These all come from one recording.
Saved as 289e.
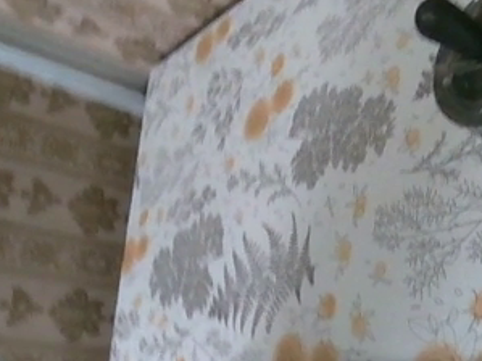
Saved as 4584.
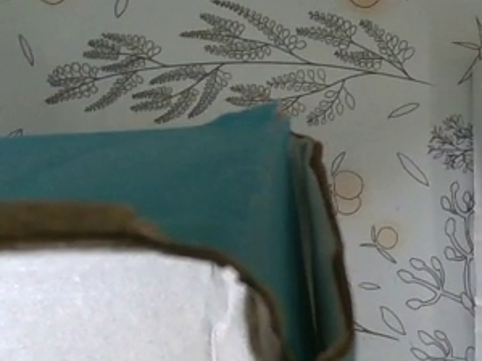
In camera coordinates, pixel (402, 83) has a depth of 19.6 cm.
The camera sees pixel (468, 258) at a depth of 19.3 cm.
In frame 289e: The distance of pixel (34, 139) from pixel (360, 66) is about 51.3 cm.
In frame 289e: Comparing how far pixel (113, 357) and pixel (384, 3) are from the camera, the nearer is pixel (384, 3).
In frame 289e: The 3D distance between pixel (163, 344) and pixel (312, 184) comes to 26.1 cm.
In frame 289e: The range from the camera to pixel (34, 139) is 86.5 cm.
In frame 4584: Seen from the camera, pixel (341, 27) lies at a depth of 19.5 cm.
